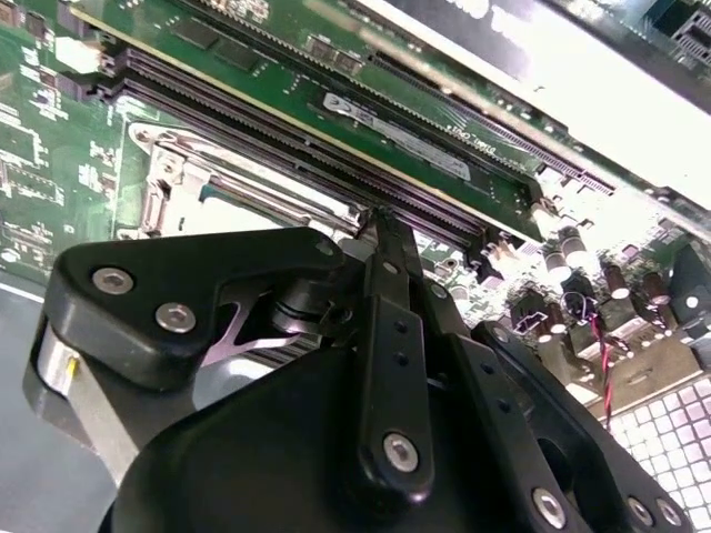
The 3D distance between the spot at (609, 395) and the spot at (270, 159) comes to 0.153 meters.
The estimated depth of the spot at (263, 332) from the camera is 0.110 meters.
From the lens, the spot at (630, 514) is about 0.076 meters away.
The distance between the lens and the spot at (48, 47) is 0.139 meters.
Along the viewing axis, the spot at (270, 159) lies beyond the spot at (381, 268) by 0.032 meters.
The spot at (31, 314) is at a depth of 0.218 meters.
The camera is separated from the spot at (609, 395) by 0.165 meters.
